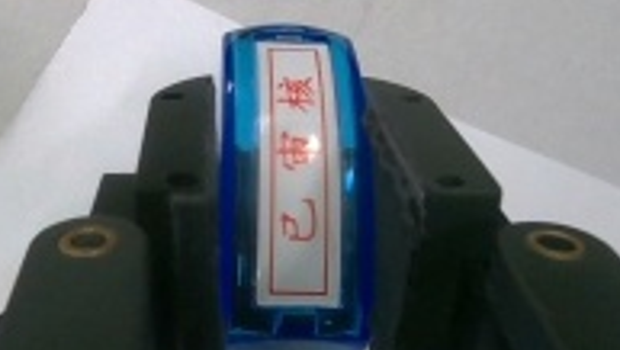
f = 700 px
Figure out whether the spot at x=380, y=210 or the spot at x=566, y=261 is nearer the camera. the spot at x=566, y=261
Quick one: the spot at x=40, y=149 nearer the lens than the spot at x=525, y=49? yes
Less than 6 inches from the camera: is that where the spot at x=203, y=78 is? yes
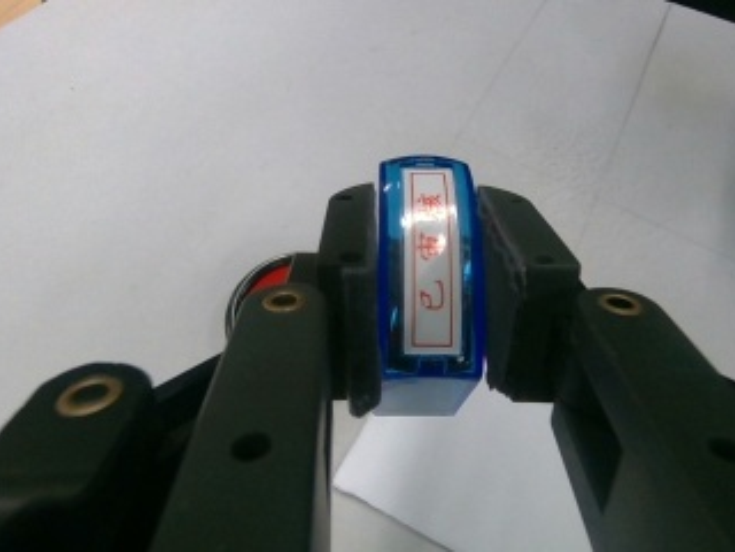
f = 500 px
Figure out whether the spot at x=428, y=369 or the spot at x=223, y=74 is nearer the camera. the spot at x=428, y=369
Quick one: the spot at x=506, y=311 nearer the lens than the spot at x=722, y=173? yes
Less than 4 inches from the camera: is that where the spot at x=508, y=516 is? no
